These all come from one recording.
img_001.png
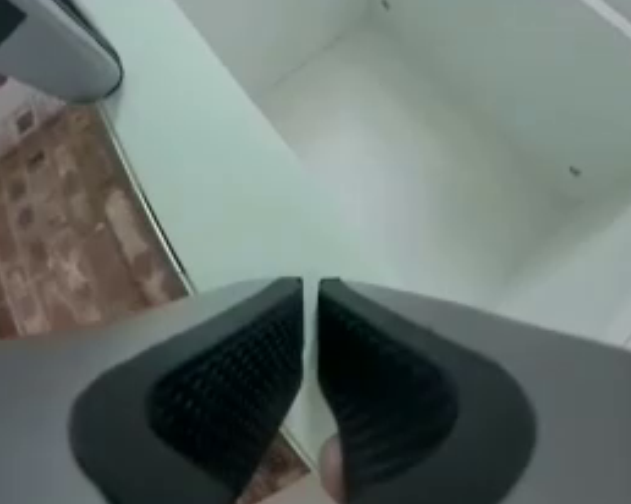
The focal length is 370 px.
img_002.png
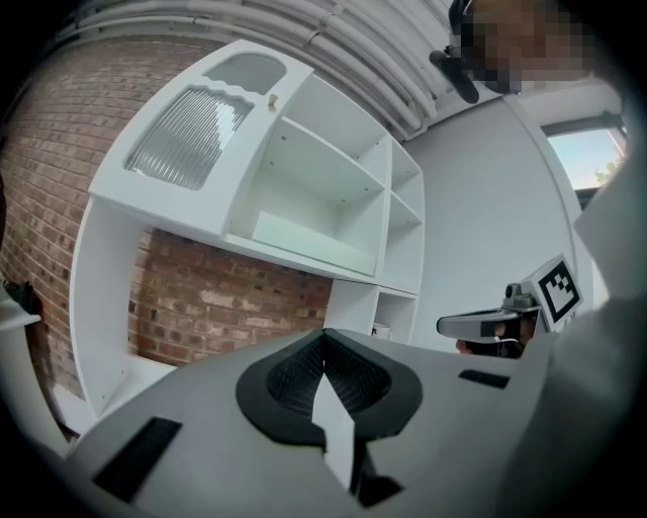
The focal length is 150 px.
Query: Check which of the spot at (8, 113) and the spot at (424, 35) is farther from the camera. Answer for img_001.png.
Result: The spot at (8, 113).
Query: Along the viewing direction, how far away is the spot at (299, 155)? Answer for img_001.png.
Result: 18.3 in.
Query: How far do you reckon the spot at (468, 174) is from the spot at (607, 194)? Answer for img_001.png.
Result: 6.4 in.
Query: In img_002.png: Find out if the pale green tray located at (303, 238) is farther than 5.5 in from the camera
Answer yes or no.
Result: Yes.
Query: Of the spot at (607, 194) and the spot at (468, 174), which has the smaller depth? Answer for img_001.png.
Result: The spot at (607, 194).
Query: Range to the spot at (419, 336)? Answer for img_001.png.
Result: 2.7 in.
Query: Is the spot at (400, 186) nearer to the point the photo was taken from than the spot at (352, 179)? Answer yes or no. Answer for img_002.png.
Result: No.
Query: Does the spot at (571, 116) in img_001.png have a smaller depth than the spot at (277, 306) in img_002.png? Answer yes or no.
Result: Yes.
